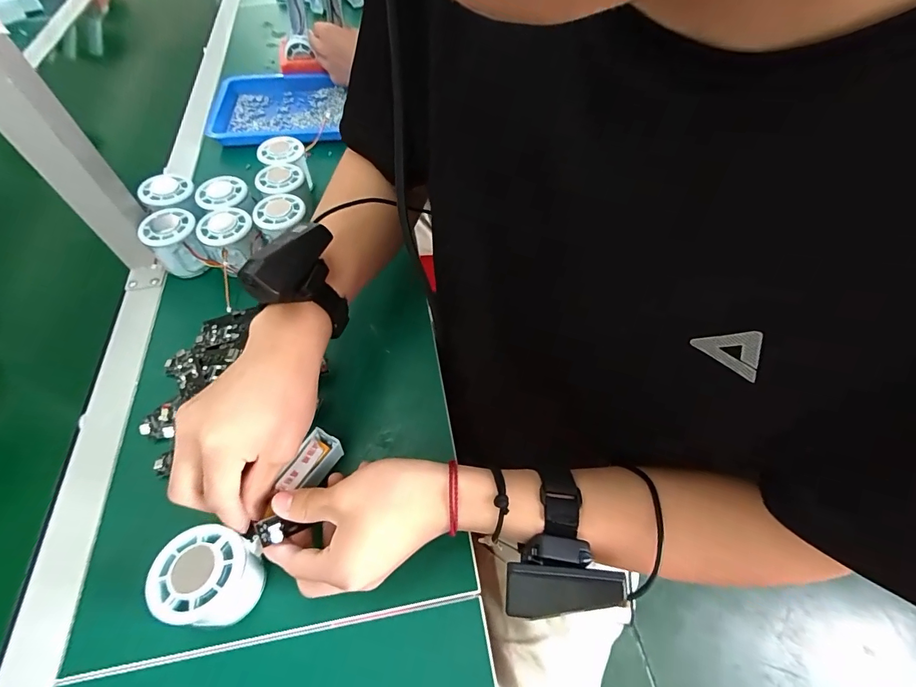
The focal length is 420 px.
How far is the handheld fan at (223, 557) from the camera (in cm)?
32.2
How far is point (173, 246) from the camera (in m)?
0.45
